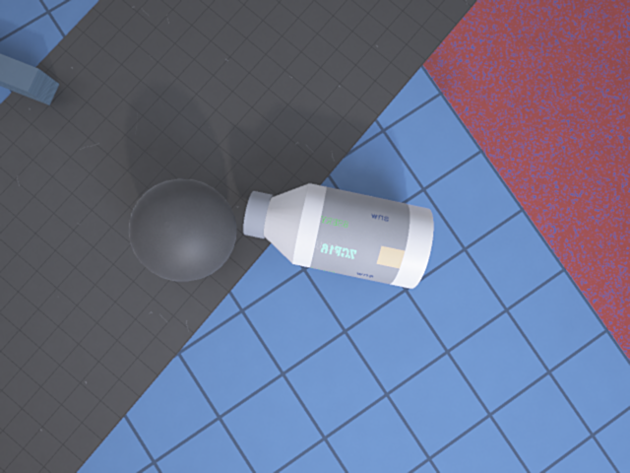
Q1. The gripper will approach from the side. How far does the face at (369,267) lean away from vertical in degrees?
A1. 42 deg

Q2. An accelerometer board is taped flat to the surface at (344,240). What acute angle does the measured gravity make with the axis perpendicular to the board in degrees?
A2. 16 deg

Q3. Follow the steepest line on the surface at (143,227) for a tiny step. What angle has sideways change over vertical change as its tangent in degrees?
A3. 62 deg

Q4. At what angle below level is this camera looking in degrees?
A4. 85 deg

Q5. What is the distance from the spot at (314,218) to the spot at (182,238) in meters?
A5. 0.08 m

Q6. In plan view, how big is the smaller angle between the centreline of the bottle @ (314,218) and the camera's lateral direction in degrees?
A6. 12 deg

